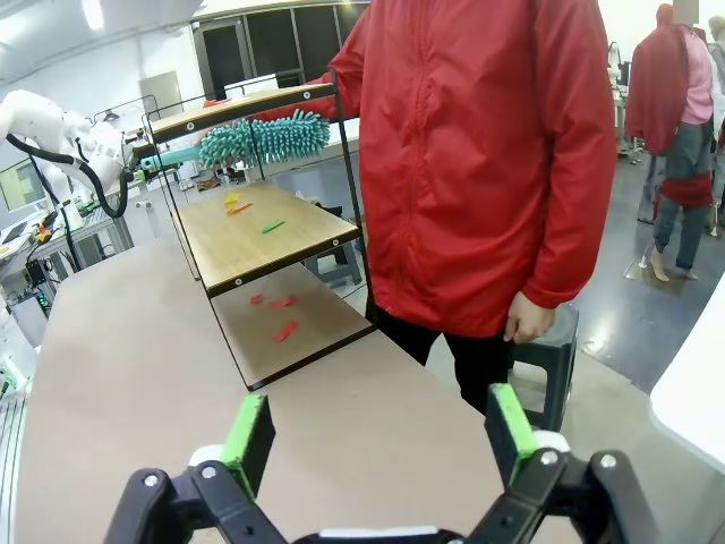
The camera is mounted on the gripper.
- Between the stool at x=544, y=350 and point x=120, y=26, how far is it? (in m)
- Approx. 6.26 m.
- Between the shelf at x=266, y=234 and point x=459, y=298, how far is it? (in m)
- Approx. 0.29 m.
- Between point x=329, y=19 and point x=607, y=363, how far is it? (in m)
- Approx. 8.07 m.
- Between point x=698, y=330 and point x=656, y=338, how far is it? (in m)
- Approx. 1.32 m.
